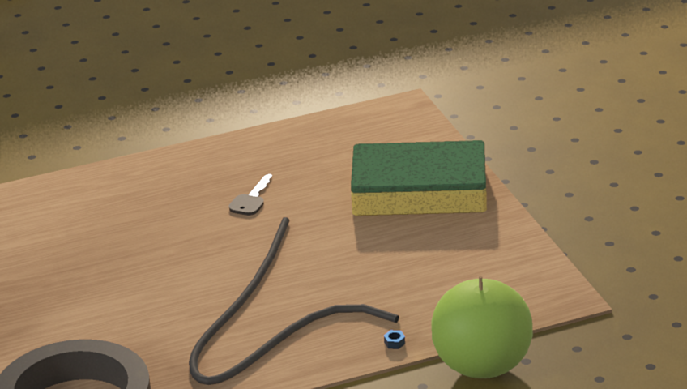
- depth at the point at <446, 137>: 1.70 metres.
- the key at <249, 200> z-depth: 1.63 metres.
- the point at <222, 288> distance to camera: 1.53 metres.
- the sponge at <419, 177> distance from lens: 1.60 metres.
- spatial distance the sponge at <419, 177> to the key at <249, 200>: 0.13 metres.
